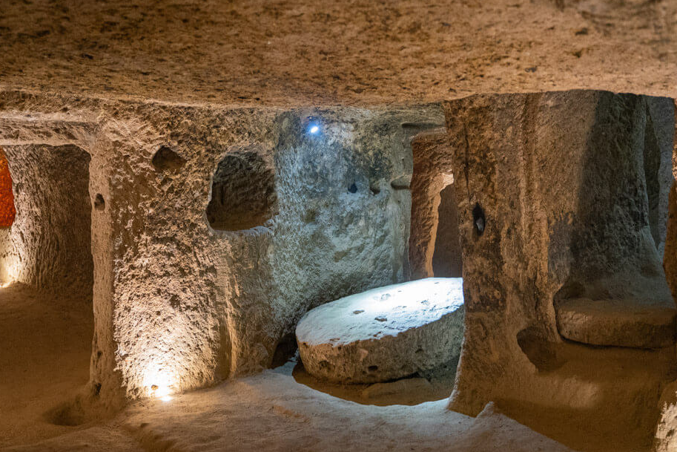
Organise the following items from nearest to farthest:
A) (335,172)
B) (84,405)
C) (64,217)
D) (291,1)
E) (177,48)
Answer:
(291,1)
(177,48)
(84,405)
(335,172)
(64,217)

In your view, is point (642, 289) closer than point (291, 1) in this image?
No

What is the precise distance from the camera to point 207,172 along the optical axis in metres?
4.51

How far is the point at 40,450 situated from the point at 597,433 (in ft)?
9.07

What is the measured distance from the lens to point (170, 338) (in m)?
4.36

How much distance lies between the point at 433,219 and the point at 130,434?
4.95m

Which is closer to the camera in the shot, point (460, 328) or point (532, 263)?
point (532, 263)

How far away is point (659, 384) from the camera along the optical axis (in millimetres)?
2889

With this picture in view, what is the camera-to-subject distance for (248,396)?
4.29 m

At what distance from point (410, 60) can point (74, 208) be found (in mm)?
5782

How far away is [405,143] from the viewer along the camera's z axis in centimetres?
614

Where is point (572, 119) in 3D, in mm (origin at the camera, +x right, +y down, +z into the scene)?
(1303, -592, 3457)

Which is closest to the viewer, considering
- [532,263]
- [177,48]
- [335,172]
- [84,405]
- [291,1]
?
[291,1]

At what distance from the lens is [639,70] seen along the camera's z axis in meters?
2.09

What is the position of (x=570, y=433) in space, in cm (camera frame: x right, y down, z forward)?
(113, 101, 304)

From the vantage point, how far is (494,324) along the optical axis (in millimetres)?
3600

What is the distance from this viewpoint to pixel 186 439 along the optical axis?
346 cm

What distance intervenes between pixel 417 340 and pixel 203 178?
200 centimetres

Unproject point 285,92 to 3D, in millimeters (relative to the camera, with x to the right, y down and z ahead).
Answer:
(-244, -619, 2884)

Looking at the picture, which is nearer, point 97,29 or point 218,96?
point 97,29

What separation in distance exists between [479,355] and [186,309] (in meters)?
2.05

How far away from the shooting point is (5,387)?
5.34 metres

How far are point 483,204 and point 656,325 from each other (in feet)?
3.62
